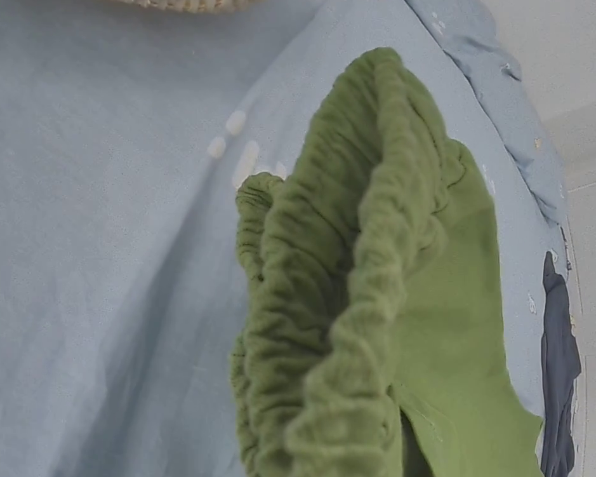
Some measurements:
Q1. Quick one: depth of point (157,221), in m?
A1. Roughly 0.121 m.

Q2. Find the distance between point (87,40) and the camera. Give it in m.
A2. Roughly 0.121 m from the viewpoint.

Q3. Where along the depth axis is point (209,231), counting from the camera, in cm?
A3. About 13.5 cm.

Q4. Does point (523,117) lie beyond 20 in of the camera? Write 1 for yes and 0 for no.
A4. 1

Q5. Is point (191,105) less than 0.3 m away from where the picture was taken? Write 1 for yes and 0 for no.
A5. 1

